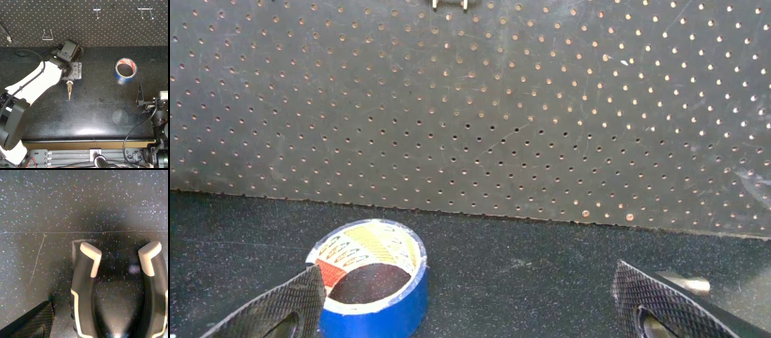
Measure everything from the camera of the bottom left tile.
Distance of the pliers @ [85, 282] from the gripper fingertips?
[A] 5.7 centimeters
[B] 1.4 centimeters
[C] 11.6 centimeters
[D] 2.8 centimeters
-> D
